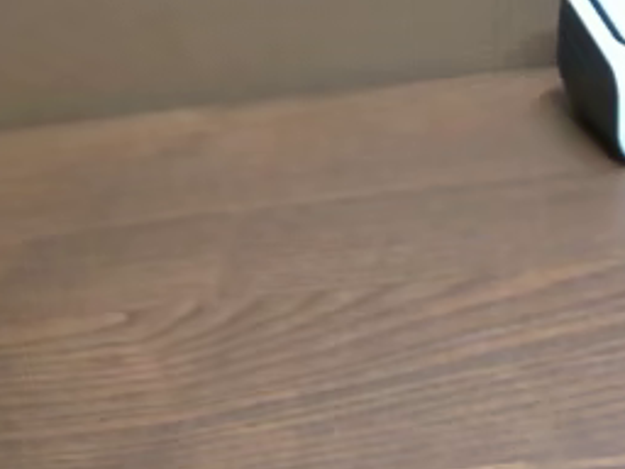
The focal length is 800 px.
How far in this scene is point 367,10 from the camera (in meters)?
0.601

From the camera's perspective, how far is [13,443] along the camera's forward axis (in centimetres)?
33.5

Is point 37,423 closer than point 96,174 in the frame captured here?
Yes

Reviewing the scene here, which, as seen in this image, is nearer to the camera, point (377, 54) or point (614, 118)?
point (614, 118)

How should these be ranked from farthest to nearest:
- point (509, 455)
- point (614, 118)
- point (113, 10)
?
point (113, 10) → point (614, 118) → point (509, 455)

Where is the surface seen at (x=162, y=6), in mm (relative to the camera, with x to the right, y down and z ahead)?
(-115, -174, 593)

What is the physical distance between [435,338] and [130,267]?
6.93 inches

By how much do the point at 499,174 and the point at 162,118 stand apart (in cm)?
26.5

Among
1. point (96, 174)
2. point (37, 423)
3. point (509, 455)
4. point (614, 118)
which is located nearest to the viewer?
point (509, 455)

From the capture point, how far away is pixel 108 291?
1.386 ft

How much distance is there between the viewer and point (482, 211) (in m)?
0.456

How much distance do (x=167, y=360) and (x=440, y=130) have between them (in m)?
0.267

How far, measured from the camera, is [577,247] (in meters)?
0.420

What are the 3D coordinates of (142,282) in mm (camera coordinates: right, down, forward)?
(-93, 26, 429)

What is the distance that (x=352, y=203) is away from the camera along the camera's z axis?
0.476 m

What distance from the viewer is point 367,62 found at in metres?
0.622

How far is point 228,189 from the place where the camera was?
1.655 ft

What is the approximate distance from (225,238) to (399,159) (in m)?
0.132

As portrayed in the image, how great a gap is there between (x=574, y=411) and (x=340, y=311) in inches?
4.63

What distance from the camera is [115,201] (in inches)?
19.92

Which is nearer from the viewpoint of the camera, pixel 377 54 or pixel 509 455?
pixel 509 455

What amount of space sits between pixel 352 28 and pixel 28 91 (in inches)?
10.41

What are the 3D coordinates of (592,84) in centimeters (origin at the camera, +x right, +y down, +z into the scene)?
(17.2, -9.3, 49.8)
